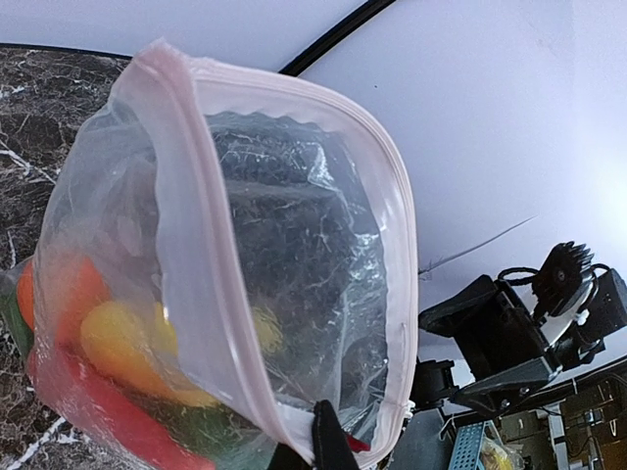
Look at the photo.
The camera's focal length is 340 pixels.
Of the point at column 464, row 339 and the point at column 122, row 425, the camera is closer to the point at column 122, row 425.
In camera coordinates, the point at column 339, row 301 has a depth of 0.116 metres.
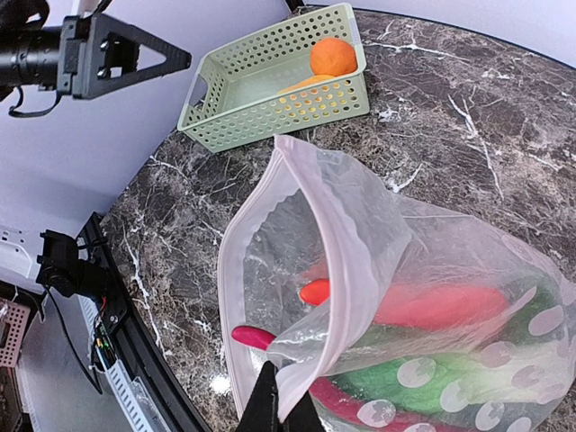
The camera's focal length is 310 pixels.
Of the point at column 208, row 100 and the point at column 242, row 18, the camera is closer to the point at column 208, row 100.
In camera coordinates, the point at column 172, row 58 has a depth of 0.199 metres.
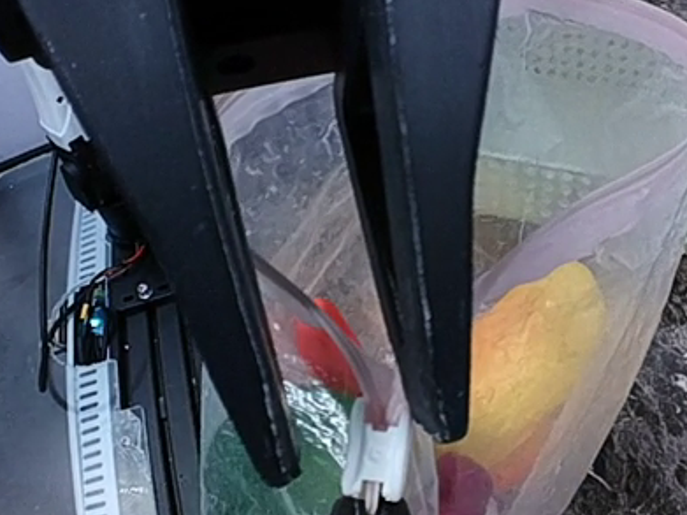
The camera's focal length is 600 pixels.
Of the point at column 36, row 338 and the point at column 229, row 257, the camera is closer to the point at column 229, row 257.
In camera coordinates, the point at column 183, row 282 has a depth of 0.068 metres.
